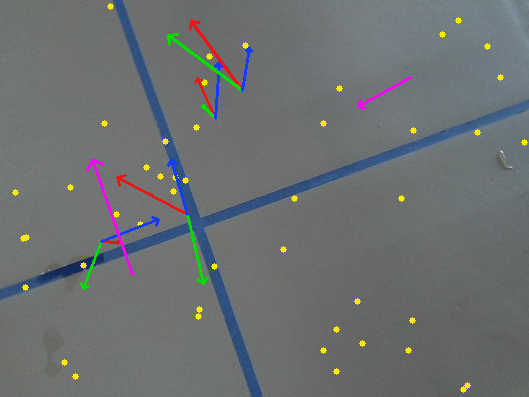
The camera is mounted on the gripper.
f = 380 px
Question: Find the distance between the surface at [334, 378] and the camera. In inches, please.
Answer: 14.0 inches

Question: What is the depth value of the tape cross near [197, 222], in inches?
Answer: 14.1 inches

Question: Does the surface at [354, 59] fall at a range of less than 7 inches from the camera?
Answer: No

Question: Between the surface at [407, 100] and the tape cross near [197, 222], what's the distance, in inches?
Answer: 9.1 inches

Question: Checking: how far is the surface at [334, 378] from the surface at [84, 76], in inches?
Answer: 14.4 inches

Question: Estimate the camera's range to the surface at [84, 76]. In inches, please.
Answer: 14.2 inches

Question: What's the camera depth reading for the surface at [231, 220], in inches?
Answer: 14.2 inches

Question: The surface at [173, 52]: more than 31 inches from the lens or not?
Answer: No

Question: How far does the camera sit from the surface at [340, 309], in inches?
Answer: 14.2 inches

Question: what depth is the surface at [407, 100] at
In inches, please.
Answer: 14.5 inches

